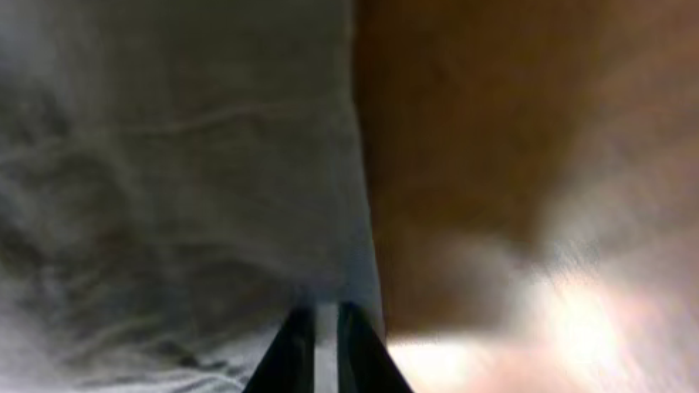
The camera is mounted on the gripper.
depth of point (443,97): 7.3 centimeters.
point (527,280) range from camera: 8.4 centimeters.
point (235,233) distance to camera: 9.2 centimeters.
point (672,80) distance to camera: 6.7 centimeters.
